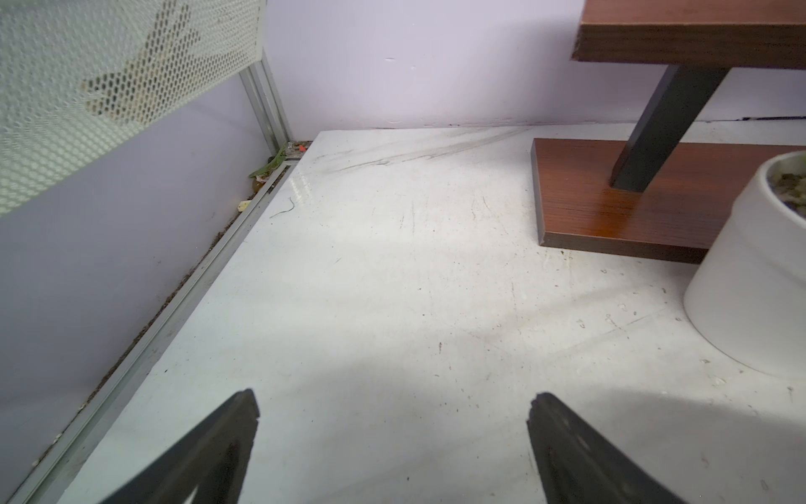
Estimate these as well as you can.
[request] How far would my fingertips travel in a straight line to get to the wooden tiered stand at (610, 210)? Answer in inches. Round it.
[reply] ~10 inches.
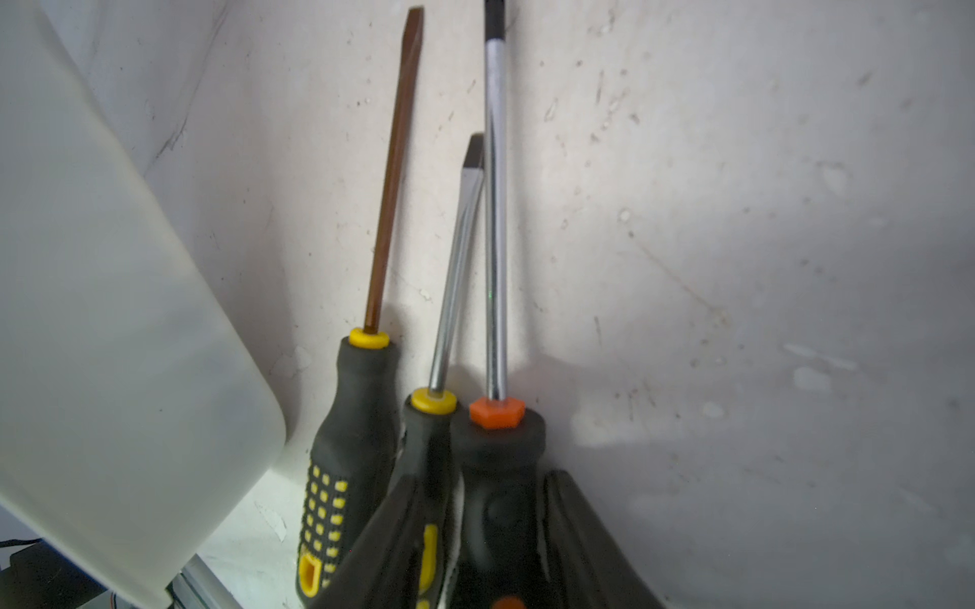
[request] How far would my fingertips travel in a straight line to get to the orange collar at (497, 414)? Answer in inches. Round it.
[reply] ~1 inch.
